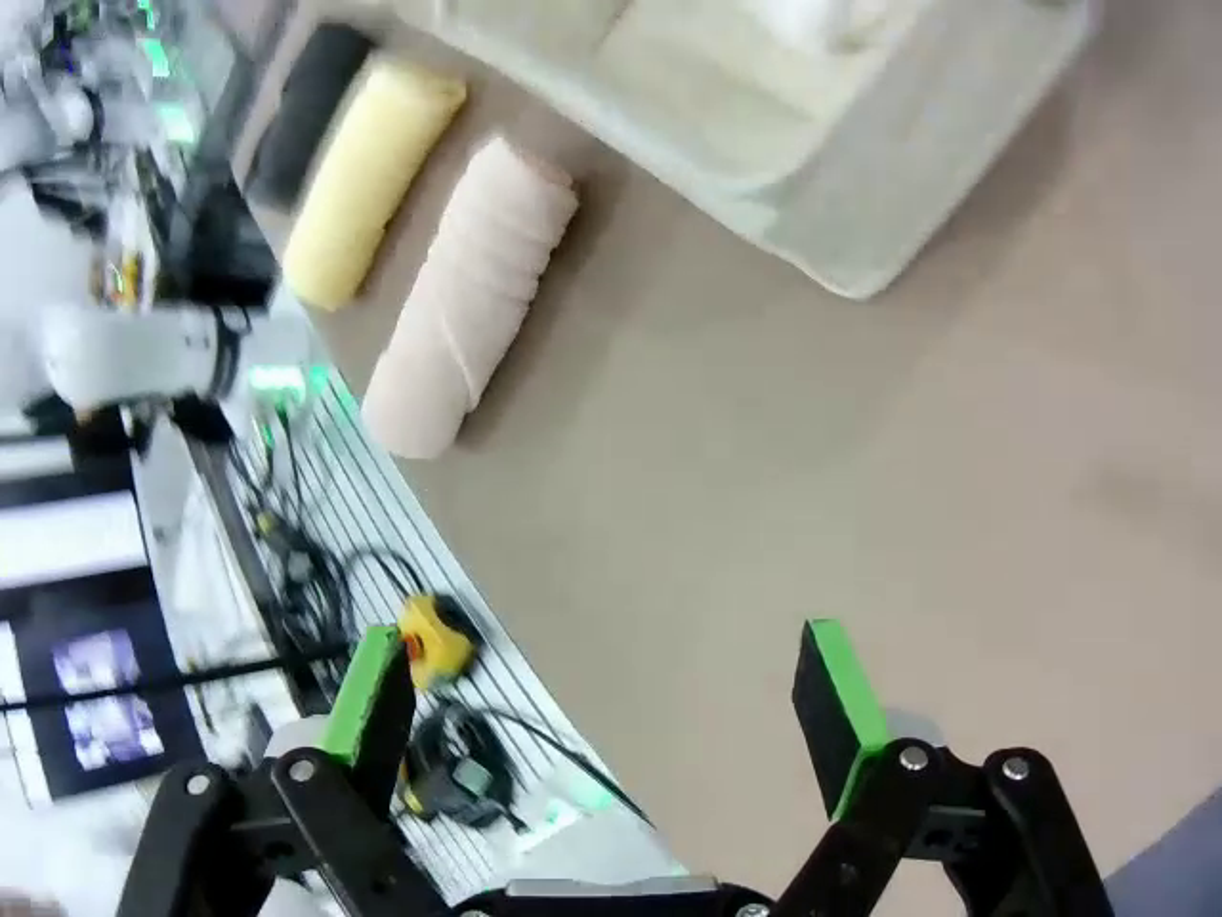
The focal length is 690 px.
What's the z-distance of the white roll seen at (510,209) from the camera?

15.2 inches

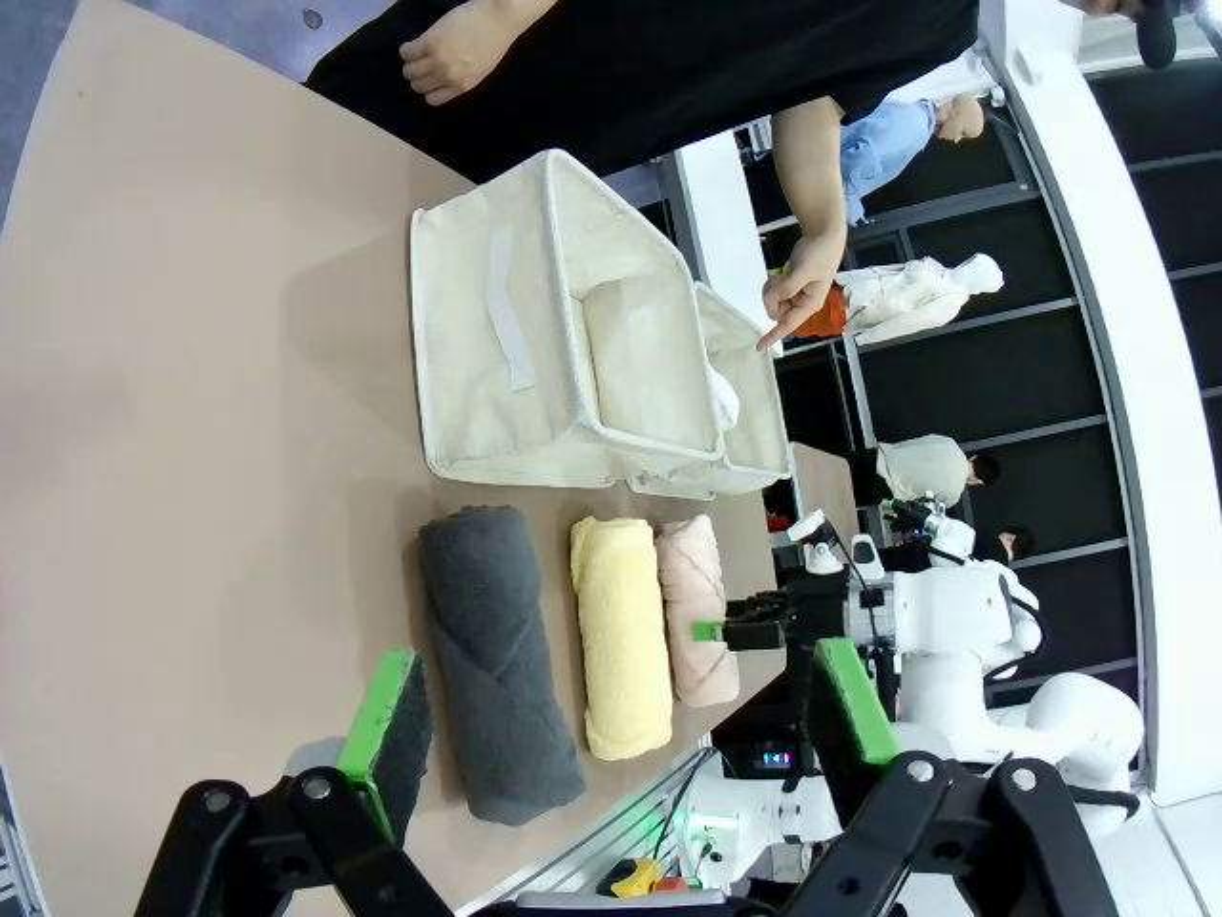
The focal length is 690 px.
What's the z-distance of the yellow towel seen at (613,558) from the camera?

23.4 inches

